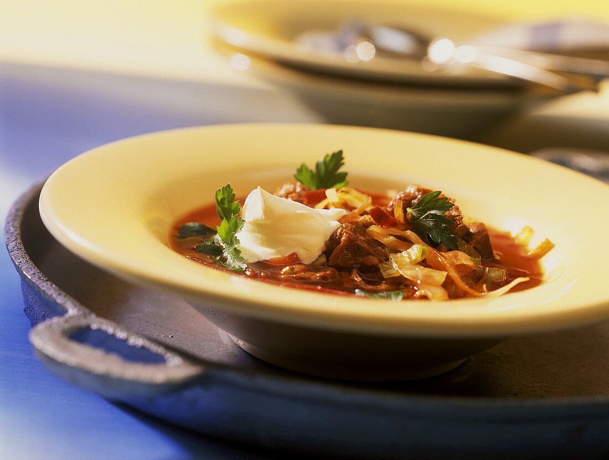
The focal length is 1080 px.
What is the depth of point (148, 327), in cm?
39.5
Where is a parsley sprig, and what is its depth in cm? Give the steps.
Location: (222, 232)
Edges: (220, 263), (221, 187)
Span in pixels = √((221 - 220)² + (263 - 187)²) = 76 px
Actual span ≈ 2.8 cm
Distance = focal length × actual span / span in pixels = 1080 × 2.8 / 76 = 39.8 cm
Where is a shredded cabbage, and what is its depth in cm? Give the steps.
Location: (443, 264)
Edges: (406, 230), (477, 296)
Span in pixels = √((477 - 406)² + (296 - 230)²) = 97 px
Actual span ≈ 3.6 cm
Distance = focal length × actual span / span in pixels = 1080 × 3.6 / 97 = 40.1 cm
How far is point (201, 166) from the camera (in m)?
0.47
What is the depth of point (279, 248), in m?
0.39
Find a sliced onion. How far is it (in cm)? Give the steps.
Location: (505, 288)
Edges: (485, 298), (530, 278)
Span in pixels = √((530 - 485)² + (298 - 278)²) = 49 px
Actual span ≈ 1.8 cm
Distance = focal length × actual span / span in pixels = 1080 × 1.8 / 49 = 39.7 cm
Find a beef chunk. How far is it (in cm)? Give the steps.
Location: (417, 195)
Edges: (397, 193), (466, 227)
Span in pixels = √((466 - 397)² + (227 - 193)²) = 77 px
Actual span ≈ 3.1 cm
Distance = focal length × actual span / span in pixels = 1080 × 3.1 / 77 = 43.5 cm
